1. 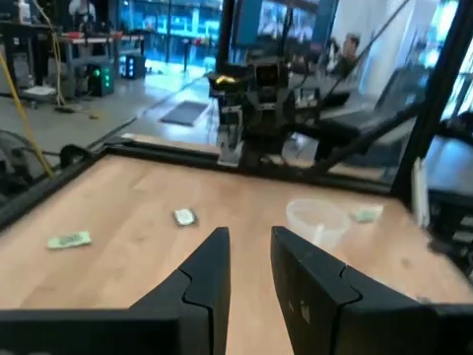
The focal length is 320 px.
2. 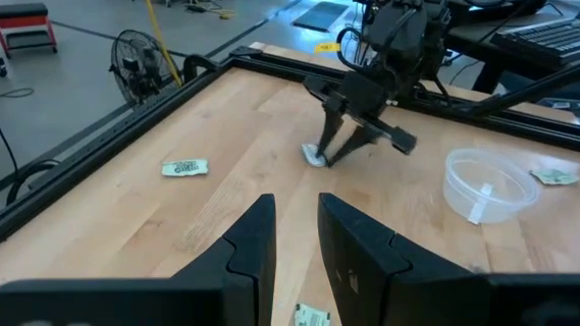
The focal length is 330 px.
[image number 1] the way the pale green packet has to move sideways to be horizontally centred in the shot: right.
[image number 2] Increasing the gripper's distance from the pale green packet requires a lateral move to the right.
